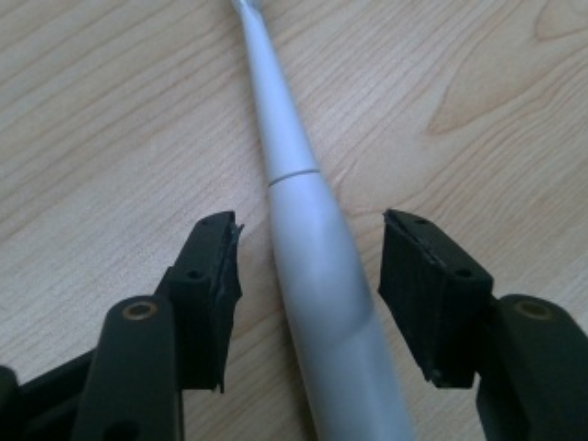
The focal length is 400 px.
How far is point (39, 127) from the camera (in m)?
0.13
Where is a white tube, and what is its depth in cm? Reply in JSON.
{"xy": [353, 390], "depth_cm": 8.5}
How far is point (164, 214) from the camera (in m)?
0.13
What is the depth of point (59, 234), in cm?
12.4
